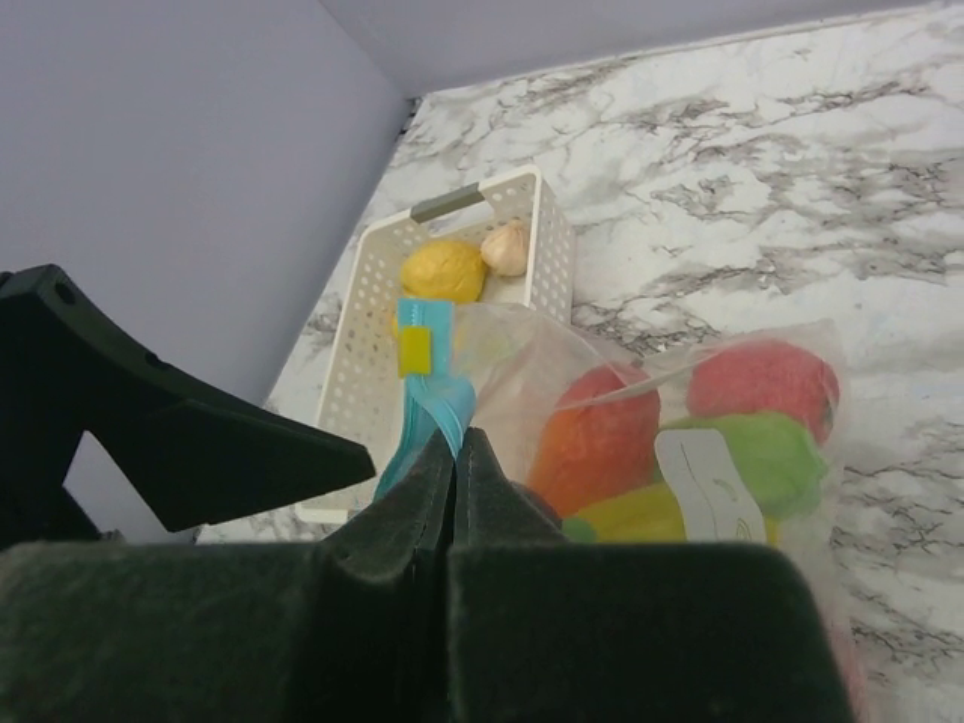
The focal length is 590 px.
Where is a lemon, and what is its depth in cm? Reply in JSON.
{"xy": [446, 270], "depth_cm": 53.7}
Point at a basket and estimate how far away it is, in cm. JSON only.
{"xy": [359, 410], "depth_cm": 55.0}
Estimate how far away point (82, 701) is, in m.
0.030
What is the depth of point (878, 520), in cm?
32.9
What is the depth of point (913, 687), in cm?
29.3
